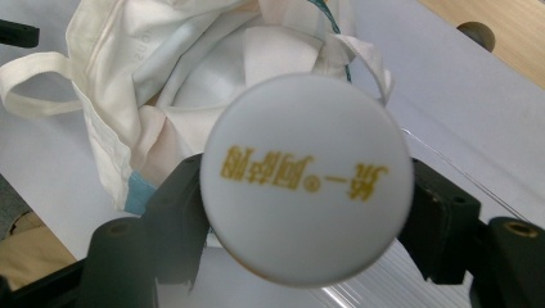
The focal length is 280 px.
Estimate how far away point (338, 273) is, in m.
0.07
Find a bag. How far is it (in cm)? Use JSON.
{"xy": [167, 57], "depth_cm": 29.2}
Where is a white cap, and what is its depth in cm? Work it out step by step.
Location: (307, 166)
Opposite edges: (273, 79), (340, 280)
Size in the image = sqrt((340 - 273)**2 + (280 - 79)**2) = 212 px
Physical size ~ 5.5 cm
Depth = focal length * physical size / size in the image = 280 * 5.5 / 212 = 7.3 cm
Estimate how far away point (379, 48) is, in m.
0.32
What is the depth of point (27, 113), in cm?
27.8
